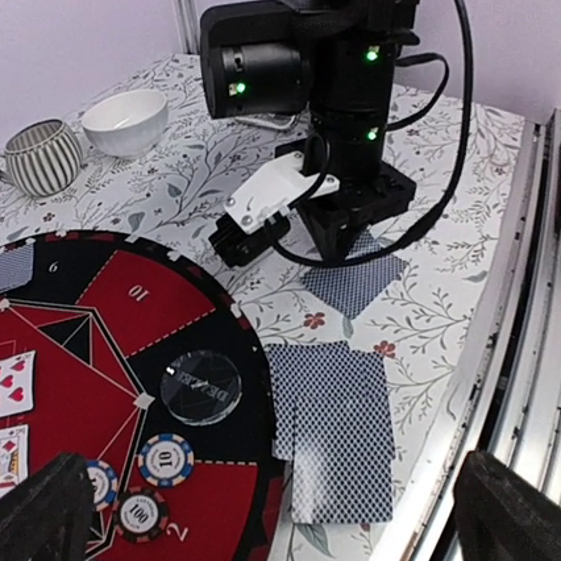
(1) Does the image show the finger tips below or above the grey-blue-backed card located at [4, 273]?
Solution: Below.
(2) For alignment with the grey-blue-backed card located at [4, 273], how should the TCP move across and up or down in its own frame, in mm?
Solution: 290 mm left, then 115 mm down.
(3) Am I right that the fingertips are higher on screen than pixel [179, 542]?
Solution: Yes.
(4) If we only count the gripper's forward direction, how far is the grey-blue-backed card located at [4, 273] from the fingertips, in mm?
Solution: 315 mm.
